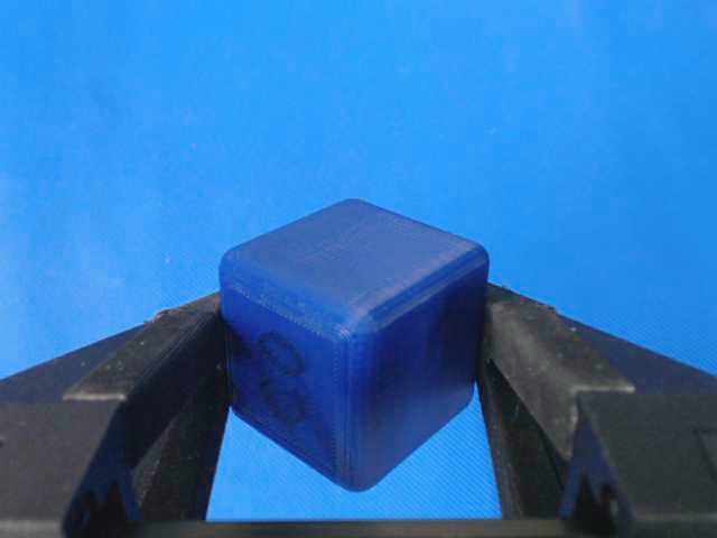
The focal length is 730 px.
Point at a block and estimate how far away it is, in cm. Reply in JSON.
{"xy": [352, 305], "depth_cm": 12.3}
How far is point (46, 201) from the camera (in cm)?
26.3
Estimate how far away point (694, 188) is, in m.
0.25
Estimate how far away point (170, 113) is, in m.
0.27
